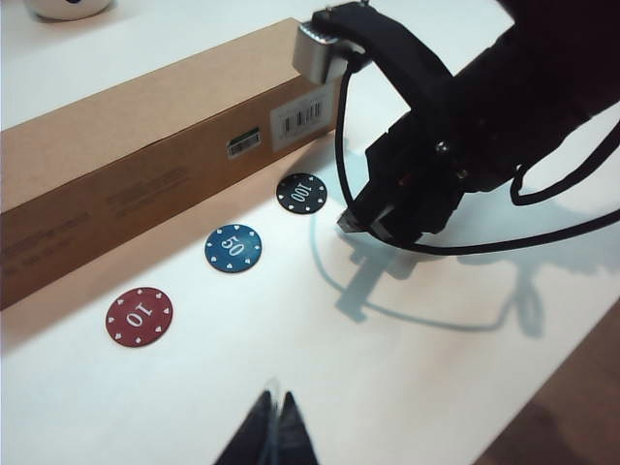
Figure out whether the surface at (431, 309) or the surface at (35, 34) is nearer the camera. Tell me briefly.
I'd say the surface at (431, 309).

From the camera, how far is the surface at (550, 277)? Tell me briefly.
Estimated at 30.3 cm.

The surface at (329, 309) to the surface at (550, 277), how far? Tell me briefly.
Approximately 15.5 cm.

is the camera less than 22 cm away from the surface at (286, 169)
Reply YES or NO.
NO

